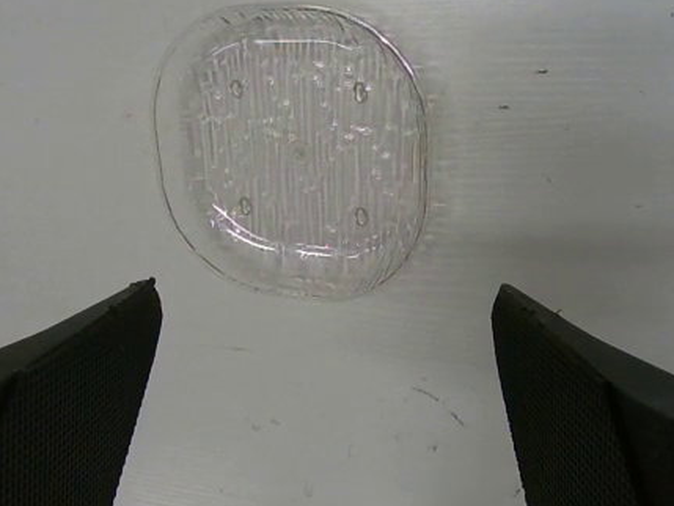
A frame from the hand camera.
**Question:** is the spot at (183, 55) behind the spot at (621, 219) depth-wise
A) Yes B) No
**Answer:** A

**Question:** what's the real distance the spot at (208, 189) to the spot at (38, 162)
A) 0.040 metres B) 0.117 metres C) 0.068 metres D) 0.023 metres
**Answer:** B

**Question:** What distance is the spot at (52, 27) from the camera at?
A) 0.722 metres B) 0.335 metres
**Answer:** B

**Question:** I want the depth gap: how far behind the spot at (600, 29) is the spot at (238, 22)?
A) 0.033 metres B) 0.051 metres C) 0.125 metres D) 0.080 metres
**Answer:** B

